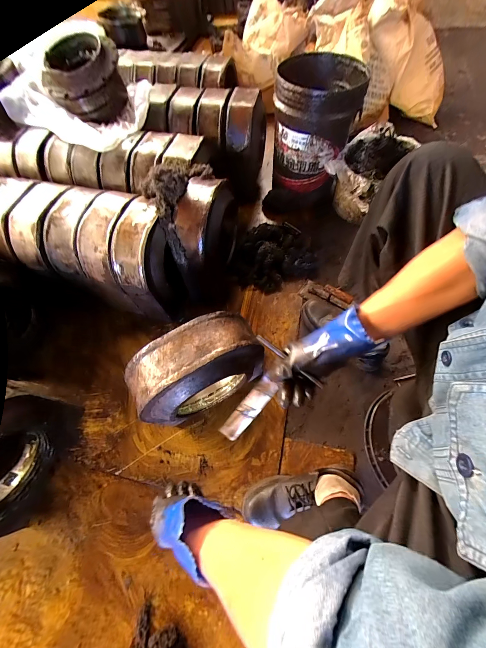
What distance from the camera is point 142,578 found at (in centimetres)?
55.4

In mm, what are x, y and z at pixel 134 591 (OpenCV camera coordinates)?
(-238, 588, 545)

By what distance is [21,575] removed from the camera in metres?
0.565

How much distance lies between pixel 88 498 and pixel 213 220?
77.9 centimetres

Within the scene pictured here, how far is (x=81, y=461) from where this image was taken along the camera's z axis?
0.660 metres

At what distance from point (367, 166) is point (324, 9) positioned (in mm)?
1148

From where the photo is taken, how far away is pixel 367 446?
0.542m

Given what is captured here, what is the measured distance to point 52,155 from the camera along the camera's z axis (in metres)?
0.780

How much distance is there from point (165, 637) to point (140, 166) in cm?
113.9

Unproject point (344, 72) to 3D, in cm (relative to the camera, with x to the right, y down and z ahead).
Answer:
(35.2, -87.2, 86.1)

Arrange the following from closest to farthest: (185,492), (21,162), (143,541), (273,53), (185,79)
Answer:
1. (185,492)
2. (143,541)
3. (21,162)
4. (185,79)
5. (273,53)

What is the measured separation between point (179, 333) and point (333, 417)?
48.2cm

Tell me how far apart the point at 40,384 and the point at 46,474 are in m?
0.257

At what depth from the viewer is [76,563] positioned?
1.870ft

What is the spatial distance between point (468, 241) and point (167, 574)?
2.745 feet

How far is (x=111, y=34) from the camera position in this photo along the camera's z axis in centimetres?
129.1

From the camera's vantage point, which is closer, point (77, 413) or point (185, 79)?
point (77, 413)

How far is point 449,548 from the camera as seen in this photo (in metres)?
0.264

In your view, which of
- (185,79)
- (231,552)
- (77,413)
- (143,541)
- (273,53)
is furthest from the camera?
(273,53)

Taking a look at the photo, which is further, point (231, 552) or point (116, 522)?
point (116, 522)

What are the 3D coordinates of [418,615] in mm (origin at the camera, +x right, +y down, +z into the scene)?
(88, 146, 125)

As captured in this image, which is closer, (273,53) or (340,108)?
(340,108)

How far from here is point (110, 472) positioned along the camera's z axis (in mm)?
645
